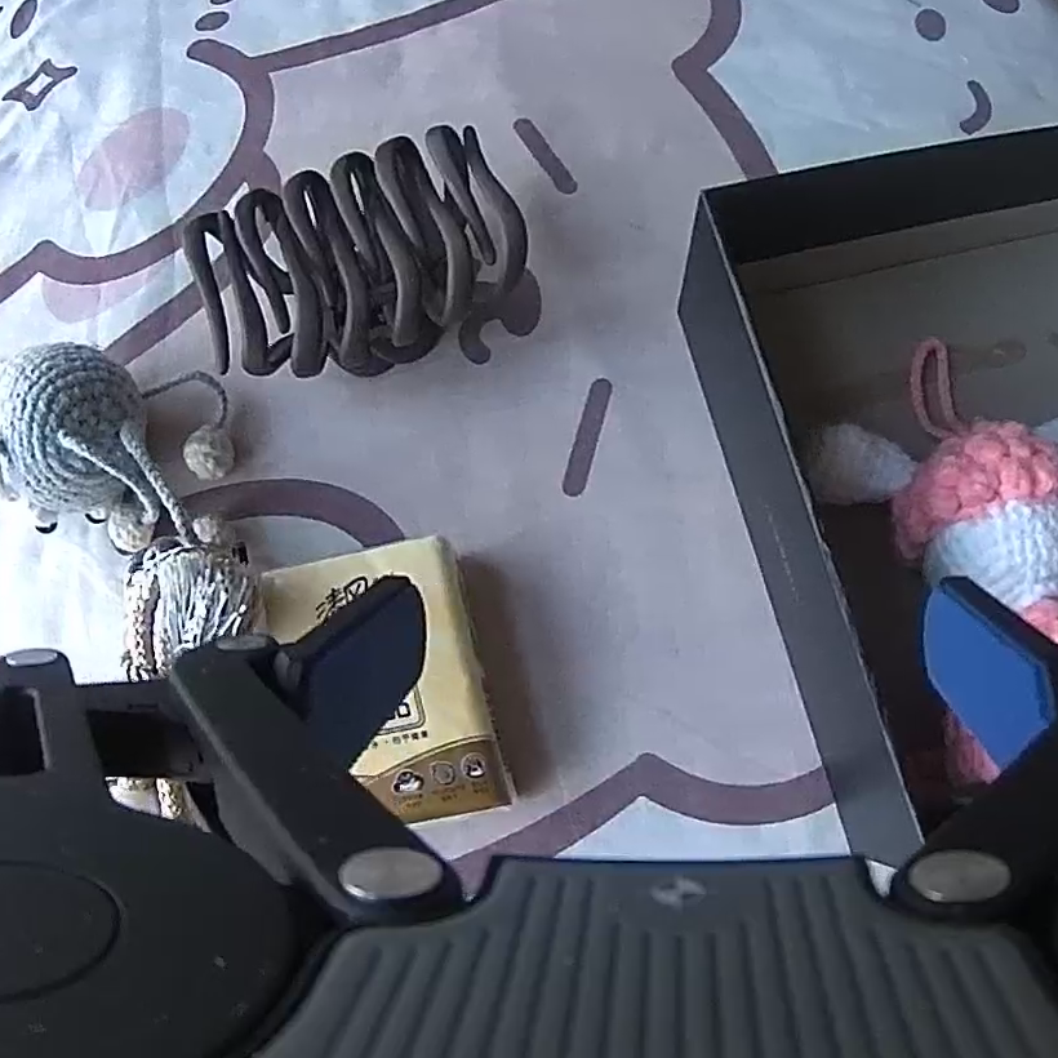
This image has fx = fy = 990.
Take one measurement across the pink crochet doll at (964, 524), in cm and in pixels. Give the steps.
Physical size ≈ 4.6 cm
Endpoints: (931, 584), (1022, 425)
Apparent size = √((1022 − 931)² + (584 − 425)²) = 183 px
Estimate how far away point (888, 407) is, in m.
0.28
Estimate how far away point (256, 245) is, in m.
0.25
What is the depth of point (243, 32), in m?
0.33
